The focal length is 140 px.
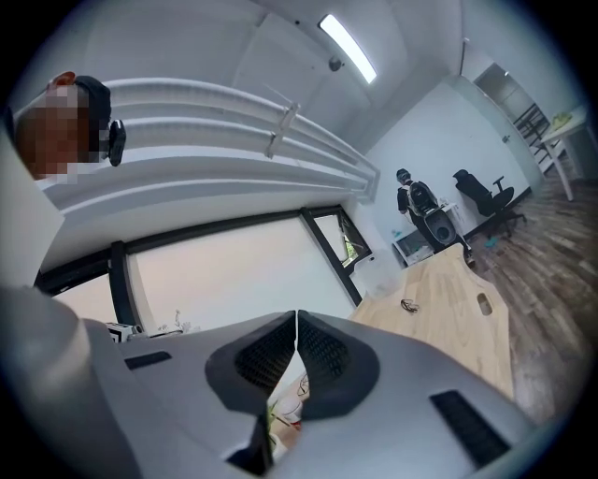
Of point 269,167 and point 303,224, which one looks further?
point 303,224

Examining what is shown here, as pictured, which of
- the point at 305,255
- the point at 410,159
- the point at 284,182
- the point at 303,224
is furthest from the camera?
the point at 410,159

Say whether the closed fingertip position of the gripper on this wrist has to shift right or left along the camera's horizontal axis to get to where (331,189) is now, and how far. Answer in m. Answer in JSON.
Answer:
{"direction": "right", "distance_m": 0.405}

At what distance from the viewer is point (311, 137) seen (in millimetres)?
1088

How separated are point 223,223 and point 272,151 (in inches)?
25.47

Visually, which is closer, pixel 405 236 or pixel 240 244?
pixel 240 244

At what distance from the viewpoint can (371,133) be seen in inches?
86.64

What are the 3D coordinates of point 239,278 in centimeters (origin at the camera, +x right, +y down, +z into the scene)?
(-42.8, 26.8, 96.0)

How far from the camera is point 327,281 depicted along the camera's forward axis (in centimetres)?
140.8

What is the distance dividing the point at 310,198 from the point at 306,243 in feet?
1.613

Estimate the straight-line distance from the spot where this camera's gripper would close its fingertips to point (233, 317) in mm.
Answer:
934

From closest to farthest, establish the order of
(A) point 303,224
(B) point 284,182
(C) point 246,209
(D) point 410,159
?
(C) point 246,209
(B) point 284,182
(A) point 303,224
(D) point 410,159

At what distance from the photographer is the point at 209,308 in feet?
2.482

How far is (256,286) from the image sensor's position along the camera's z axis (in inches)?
39.31

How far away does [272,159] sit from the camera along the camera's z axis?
3.495 feet

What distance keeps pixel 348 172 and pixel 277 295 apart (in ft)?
5.879

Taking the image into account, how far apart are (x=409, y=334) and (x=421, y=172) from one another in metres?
2.685

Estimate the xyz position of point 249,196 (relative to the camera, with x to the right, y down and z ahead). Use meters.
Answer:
(-0.346, -0.314, 0.944)

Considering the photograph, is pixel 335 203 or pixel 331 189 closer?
pixel 331 189

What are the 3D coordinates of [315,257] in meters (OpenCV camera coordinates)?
(0.174, 0.174, 1.471)

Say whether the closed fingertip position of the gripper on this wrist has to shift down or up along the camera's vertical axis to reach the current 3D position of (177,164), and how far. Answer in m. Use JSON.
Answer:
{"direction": "up", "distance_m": 0.513}

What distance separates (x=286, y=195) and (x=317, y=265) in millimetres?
757

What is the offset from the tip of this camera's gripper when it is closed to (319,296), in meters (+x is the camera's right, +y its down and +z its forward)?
(0.196, 0.460, 1.157)

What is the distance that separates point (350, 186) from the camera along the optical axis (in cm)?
232.9

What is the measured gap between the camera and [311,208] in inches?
67.55

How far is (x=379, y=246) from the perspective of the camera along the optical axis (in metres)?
1.892

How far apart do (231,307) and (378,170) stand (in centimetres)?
300.2
